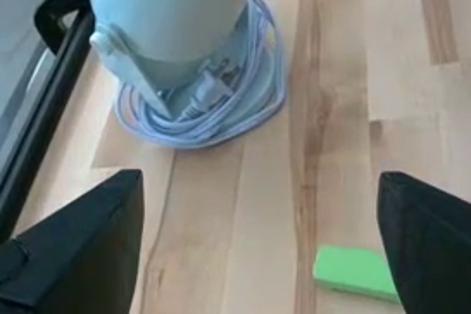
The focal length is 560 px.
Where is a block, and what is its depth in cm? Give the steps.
Location: (351, 275)
Opposite edges: (354, 293), (363, 249)
Span in pixels = √((363 - 354)² + (293 - 249)²) = 45 px
Actual span ≈ 2.5 cm
Distance = focal length × actual span / span in pixels = 560 × 2.5 / 45 = 31.1 cm
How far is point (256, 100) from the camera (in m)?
0.416
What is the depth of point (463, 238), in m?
0.076
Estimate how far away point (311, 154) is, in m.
0.380
